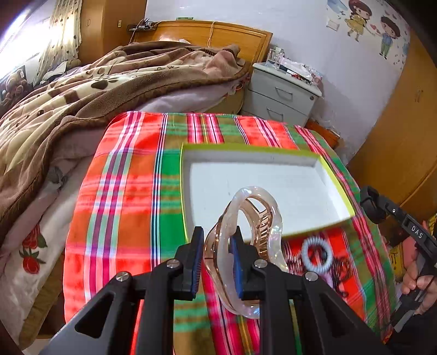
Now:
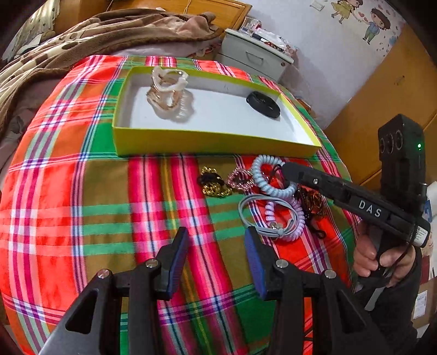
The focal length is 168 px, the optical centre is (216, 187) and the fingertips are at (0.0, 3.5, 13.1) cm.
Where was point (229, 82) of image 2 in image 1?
[275, 152]
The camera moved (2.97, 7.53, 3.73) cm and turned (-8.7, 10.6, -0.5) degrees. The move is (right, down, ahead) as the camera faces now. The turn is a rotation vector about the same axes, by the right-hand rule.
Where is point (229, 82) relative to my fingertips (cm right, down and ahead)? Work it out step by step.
Same point in image 1: (275, 152)
Lens distortion: too large to triangulate
Depth by eye ≈ 24.7 cm
Right of the camera ≈ 2.3 cm
Down from the camera ≈ -18.2 cm
Offset = (right, down, depth) − fingertips = (2.3, -18.2, 24.7) − (0.0, 3.5, 13.1) = (2.3, -21.7, 11.6) cm
If I closed now, would that point be between the fingertips? no
